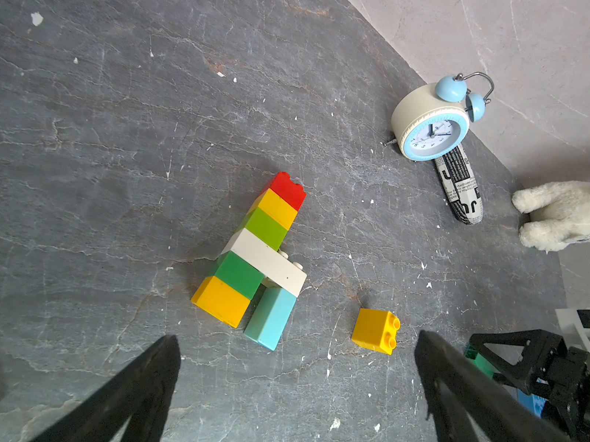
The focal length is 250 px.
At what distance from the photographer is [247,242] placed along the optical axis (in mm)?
186

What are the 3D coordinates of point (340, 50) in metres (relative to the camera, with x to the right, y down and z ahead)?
(0.066, -0.230, 0.347)

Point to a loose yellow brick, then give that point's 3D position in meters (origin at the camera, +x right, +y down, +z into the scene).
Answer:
[376, 330], at (0.075, 0.094, 0.231)

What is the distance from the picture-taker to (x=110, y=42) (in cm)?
19.7

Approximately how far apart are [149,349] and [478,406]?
0.323 feet

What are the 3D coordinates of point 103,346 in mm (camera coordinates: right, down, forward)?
(-120, 73, 159)

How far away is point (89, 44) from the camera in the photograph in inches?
7.47

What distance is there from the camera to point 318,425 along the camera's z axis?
0.711 ft

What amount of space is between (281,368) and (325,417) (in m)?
0.059

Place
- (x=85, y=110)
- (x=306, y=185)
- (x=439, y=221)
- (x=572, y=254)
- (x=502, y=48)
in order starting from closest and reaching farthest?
(x=85, y=110), (x=306, y=185), (x=439, y=221), (x=502, y=48), (x=572, y=254)

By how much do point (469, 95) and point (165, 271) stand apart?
1.215ft

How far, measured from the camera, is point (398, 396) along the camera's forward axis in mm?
265

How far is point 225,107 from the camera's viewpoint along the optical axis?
0.777 ft

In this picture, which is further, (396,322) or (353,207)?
(353,207)

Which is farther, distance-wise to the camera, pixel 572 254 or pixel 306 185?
pixel 572 254

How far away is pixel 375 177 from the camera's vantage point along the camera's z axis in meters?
0.324

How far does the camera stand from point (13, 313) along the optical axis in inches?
5.66

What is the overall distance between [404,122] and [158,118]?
28.1 cm
